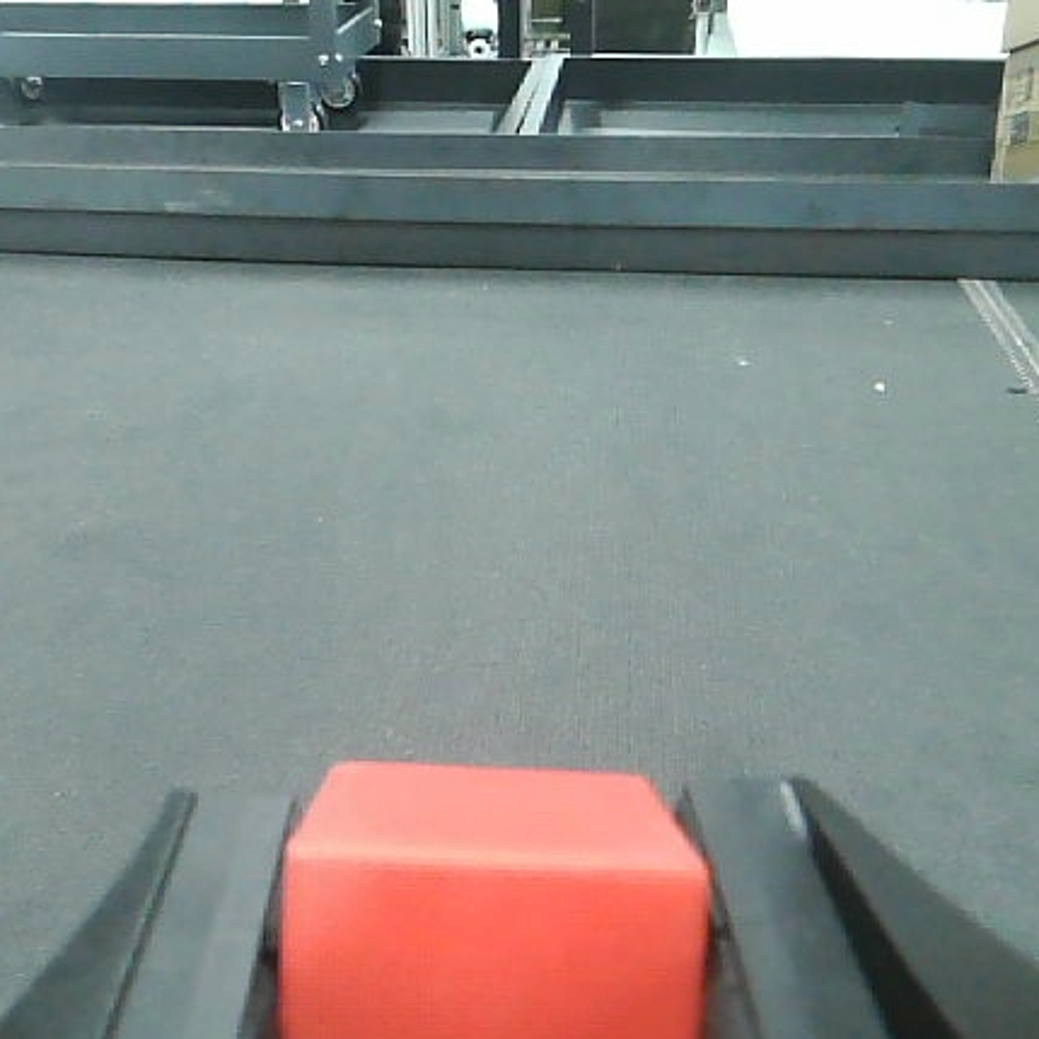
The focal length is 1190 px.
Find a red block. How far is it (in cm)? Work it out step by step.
Location: (498, 929)
Edges: (281, 961), (701, 961)
Size in pixels = 701 − 281 = 420 px
Actual size ≈ 3.2 cm
Distance = focal length × actual size / size in pixels = 1190 × 3.2 / 420 = 9.1 cm
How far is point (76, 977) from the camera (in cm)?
8.6
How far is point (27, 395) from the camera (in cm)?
83.7
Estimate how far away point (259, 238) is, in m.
1.047
